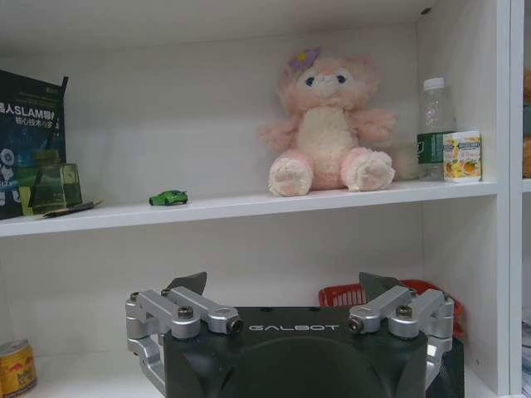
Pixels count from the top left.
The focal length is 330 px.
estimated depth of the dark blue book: 62.1 cm
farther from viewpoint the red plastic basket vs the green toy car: The red plastic basket
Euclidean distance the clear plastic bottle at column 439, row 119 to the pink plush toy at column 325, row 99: 19.9 cm
